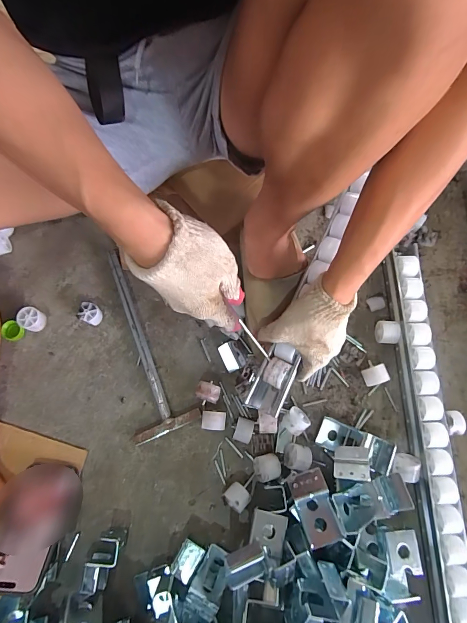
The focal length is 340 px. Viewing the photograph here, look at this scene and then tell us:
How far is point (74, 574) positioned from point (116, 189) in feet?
1.691

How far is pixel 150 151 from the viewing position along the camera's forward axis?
0.454 m

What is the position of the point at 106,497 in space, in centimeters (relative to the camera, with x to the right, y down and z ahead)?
(-18.5, 27.1, 47.3)

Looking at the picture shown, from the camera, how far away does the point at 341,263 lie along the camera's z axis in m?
0.371

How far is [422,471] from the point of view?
0.463 meters

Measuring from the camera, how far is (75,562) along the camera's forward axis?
0.448 m

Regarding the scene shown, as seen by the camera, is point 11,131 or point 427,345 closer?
point 11,131

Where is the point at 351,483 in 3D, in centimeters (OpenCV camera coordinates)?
(16.2, 23.9, 45.7)

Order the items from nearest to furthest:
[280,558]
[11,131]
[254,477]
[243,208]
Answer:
[11,131], [280,558], [254,477], [243,208]

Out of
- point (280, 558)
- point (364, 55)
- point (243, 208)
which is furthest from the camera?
point (243, 208)

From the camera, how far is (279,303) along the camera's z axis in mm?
471

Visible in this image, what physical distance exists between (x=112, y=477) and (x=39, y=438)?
0.412 ft

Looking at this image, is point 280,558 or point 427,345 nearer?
point 280,558

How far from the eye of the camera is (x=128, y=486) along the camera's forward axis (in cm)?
47.5

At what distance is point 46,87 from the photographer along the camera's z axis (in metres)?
0.255

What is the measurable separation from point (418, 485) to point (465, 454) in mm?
91

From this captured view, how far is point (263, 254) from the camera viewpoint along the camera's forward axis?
0.458 meters

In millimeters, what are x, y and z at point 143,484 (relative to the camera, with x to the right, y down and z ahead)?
(-132, 253, 477)

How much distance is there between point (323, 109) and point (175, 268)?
6.19 inches

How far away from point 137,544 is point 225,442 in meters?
0.185

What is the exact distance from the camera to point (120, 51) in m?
0.373

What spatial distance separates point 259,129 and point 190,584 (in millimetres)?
538

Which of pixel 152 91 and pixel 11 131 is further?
pixel 152 91
